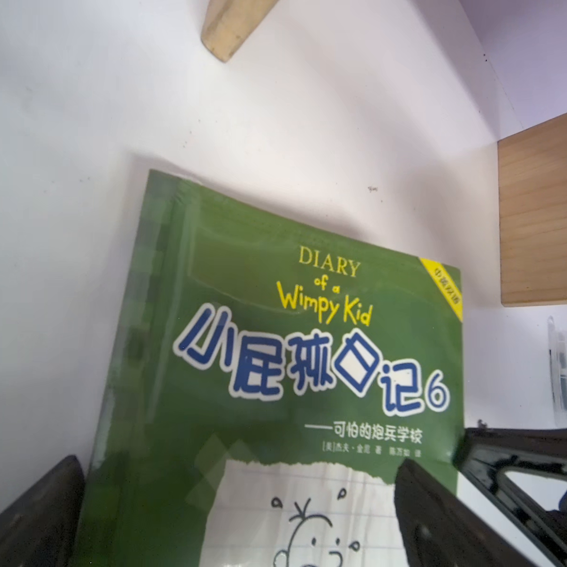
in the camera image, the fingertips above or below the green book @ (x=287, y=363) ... below
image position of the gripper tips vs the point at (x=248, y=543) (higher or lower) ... higher
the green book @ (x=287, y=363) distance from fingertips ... 3.7 cm
